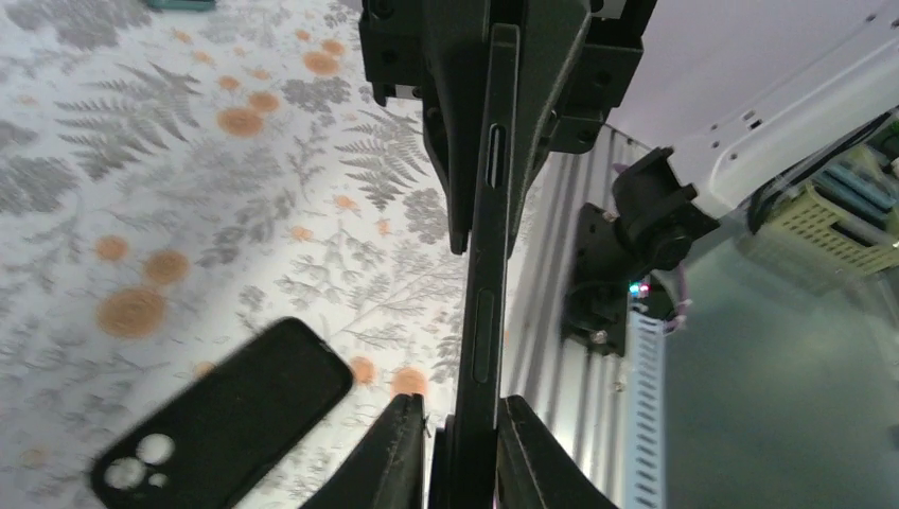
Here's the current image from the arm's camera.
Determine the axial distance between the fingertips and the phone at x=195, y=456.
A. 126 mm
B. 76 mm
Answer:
A
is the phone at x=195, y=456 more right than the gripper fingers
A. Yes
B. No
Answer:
B
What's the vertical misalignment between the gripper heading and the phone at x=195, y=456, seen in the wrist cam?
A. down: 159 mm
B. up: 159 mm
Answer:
A
